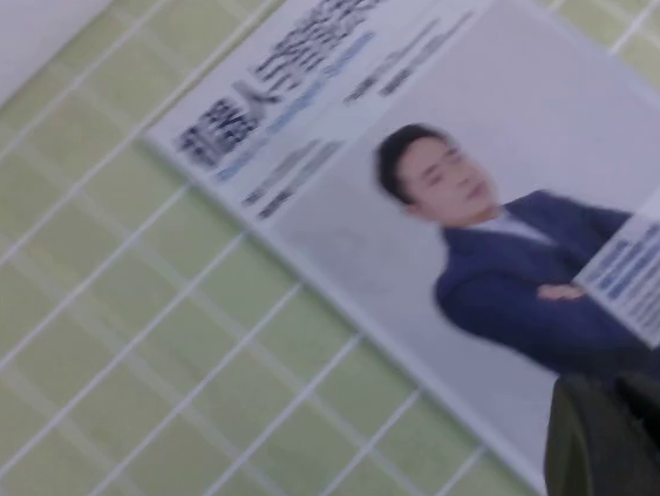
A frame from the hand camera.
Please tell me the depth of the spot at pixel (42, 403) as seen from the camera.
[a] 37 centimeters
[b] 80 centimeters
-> a
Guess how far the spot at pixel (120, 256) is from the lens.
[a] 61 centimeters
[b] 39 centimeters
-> b
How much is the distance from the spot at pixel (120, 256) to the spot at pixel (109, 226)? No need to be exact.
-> 2 centimeters
